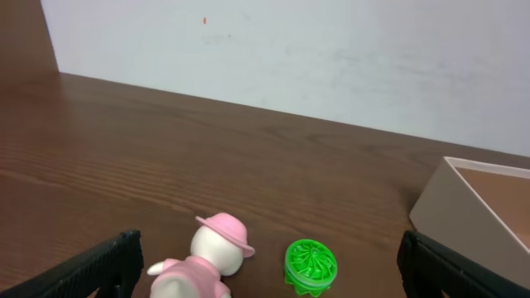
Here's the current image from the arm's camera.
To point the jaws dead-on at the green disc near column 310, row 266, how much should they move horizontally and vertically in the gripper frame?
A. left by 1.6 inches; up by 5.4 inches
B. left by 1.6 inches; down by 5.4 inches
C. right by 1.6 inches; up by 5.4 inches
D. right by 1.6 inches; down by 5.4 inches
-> D
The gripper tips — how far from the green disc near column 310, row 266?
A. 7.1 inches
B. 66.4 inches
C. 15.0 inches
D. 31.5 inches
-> A
